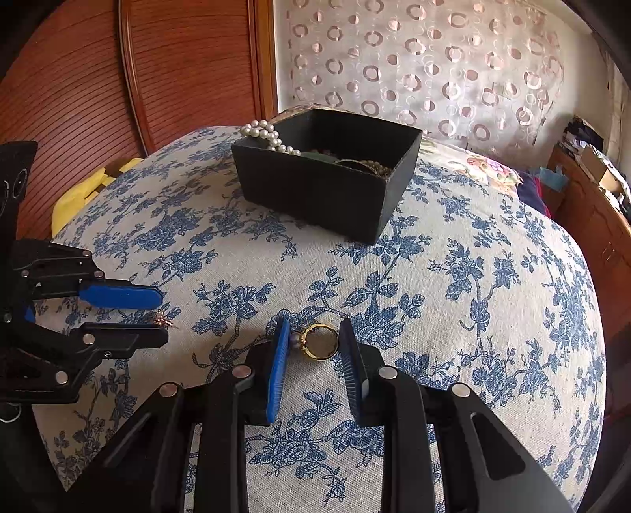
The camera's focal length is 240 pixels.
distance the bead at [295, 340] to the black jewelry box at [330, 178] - 9.9 cm.
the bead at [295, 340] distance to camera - 12.2 cm.
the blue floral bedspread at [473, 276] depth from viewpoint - 15.2 cm.
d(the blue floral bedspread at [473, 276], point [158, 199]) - 31.8 cm.
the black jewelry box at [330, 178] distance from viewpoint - 14.7 cm.
